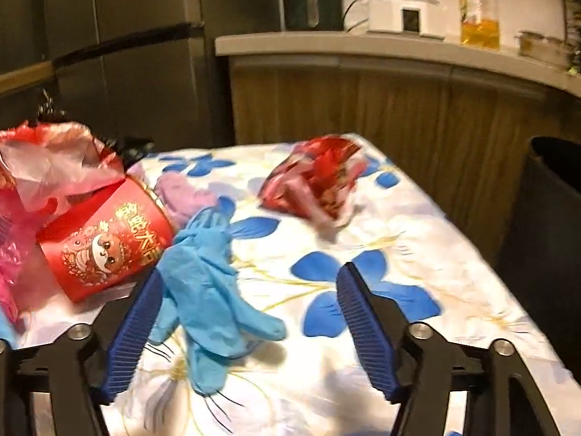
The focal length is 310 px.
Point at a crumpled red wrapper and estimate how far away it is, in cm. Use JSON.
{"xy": [315, 178], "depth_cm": 24.3}
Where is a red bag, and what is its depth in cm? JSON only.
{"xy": [23, 158], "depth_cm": 15.1}
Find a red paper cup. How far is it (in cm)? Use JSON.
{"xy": [110, 245], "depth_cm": 17.4}
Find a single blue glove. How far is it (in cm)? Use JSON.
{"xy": [213, 291], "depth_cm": 14.9}
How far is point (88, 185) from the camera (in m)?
0.185
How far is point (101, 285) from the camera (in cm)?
17.5
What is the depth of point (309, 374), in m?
0.135
